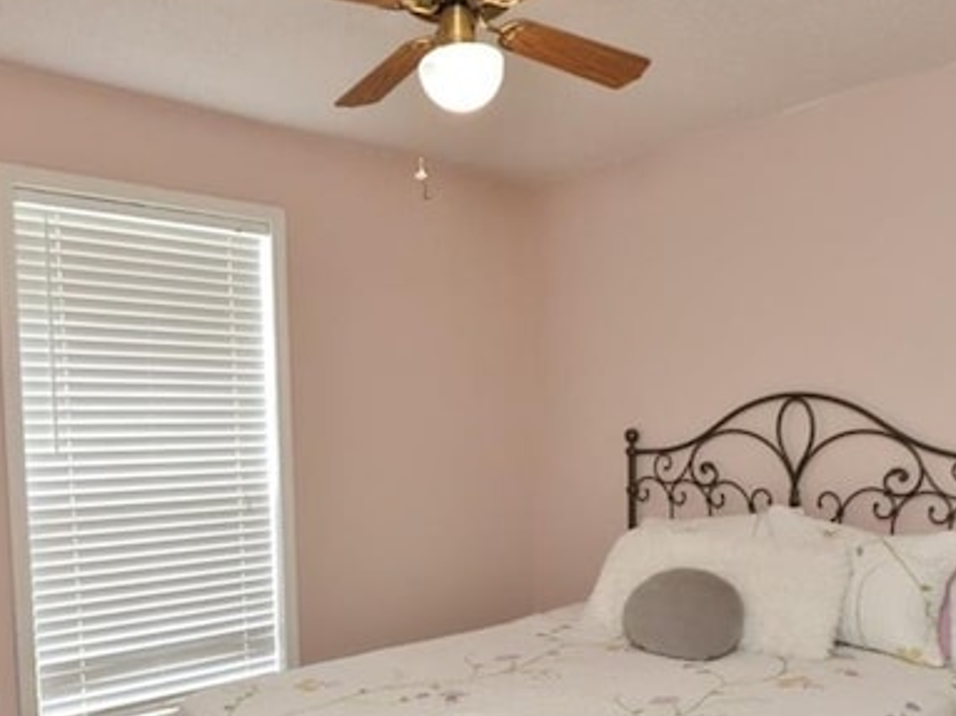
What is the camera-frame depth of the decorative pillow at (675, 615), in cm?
271.9
